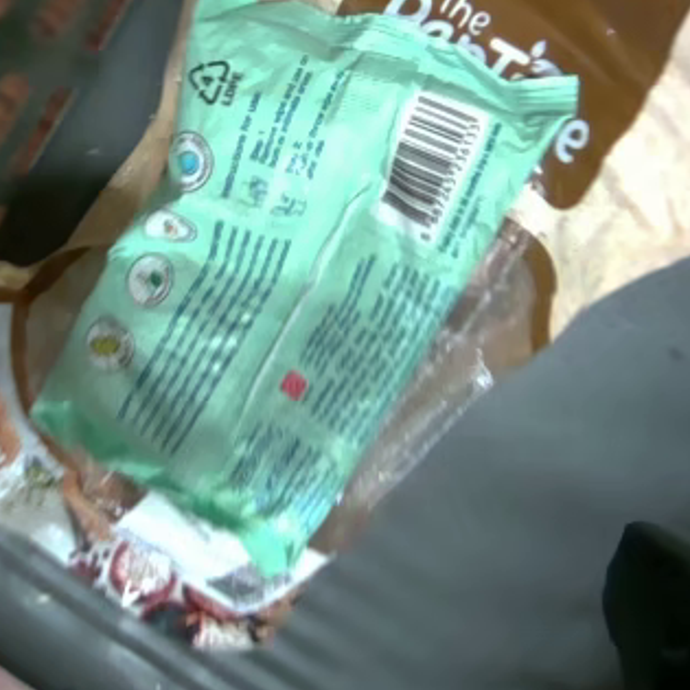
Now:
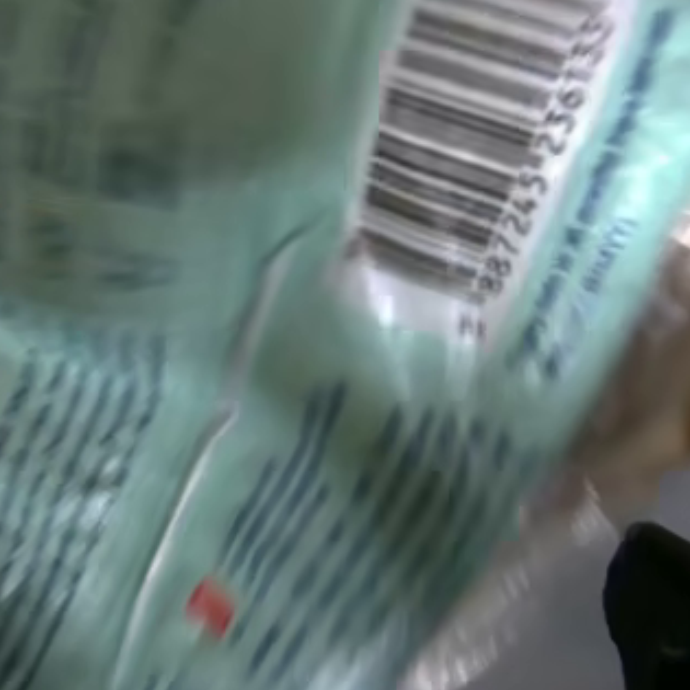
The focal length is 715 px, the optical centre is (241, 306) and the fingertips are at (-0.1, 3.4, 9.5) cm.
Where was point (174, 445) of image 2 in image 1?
[282, 303]
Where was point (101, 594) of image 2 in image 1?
[230, 388]
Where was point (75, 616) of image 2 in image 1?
[213, 402]
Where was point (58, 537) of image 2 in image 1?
[208, 358]
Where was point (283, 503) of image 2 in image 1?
[338, 322]
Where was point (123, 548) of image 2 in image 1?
[246, 361]
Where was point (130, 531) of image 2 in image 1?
[251, 351]
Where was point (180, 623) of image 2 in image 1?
[276, 395]
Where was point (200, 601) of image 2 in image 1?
[287, 382]
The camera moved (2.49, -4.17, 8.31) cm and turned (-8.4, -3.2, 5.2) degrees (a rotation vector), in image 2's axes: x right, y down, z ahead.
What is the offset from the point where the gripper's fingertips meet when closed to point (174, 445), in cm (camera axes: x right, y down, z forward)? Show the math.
Same point in image 1: (282, 303)
Lens distortion: small
With the camera's turn undone = (282, 303) rotated by (8.4, 3.2, -5.2) degrees = (318, 192)
Shift in y = 192 - 445 = -253 px
Pixels from centre = 192 - 306 = -114 px
Depth = (focal length * move down - pixels from centre * move ahead) / shift = (715 * (-4.17) - (-114) * 8.31) / (-253) = (-2981.55 - (-947.34)) / (-253) = -2034.21 / (-253) = 8.0 cm
Right of the camera = (x - centre x) * depth / focal length = (174 - 241) * 8.0 / 715 = -0.7 cm
Down from the camera = (y - centre y) * depth / focal length = (445 - 306) * 8.0 / 715 = 1.6 cm
Offset = (right, down, depth) - fingertips = (-0.7, 1.6, 8.0) - (-0.1, 3.4, 9.5) = (-0.6, -1.8, -1.5) cm
Between the fingers? no
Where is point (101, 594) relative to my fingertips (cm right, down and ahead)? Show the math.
Same point in image 1: (230, 388)
Lens distortion: small
With the camera's turn undone = (230, 388) rotated by (8.4, 3.2, -5.2) degrees = (273, 282)
Shift in y = 282 - 594 = -312 px
Pixels from centre = 282 - 306 = -24 px
Depth = (focal length * move down - pixels from centre * move ahead) / shift = (715 * (-4.17) - (-24) * 8.31) / (-312) = (-2981.55 - (-199.44)) / (-312) = -2782.11 / (-312) = 8.9 cm
Right of the camera = (x - centre x) * depth / focal length = (101 - 241) * 8.9 / 715 = -1.7 cm
Down from the camera = (y - centre y) * depth / focal length = (594 - 306) * 8.9 / 715 = 3.6 cm
Offset = (right, down, depth) - fingertips = (-1.7, 3.6, 8.9) - (-0.1, 3.4, 9.5) = (-1.6, 0.2, -0.6) cm
Between the fingers? yes
